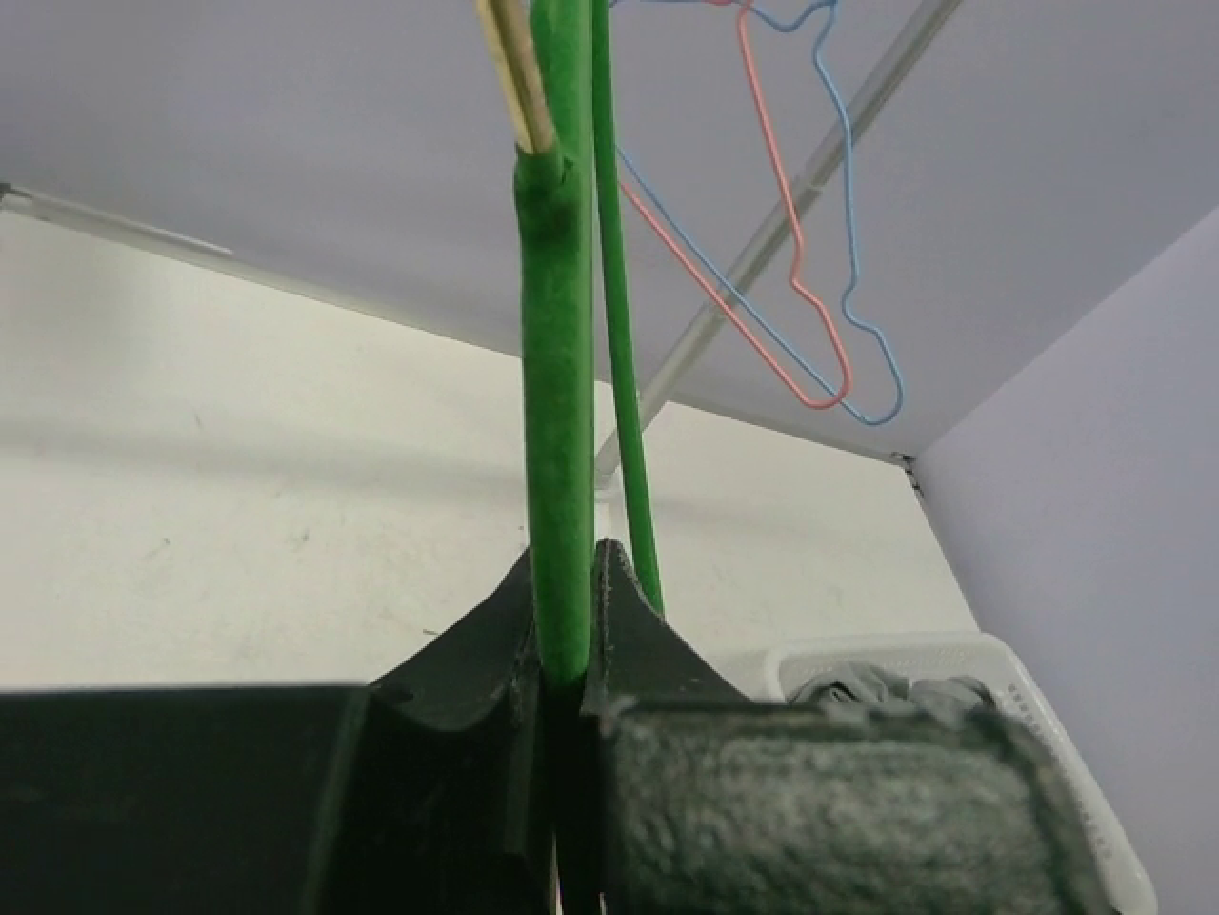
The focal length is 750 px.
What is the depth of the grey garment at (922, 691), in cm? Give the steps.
Real span ≈ 15.5 cm
Opposite edges: (810, 681), (992, 698)
Span in pixels = √((992 − 810)² + (698 − 681)²) = 183 px
Distance from the camera = focal length × real span / span in pixels = 750 × 15.5 / 183 = 63.5 cm
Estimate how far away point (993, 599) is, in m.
0.995
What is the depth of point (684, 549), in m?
0.785
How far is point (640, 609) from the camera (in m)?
0.103
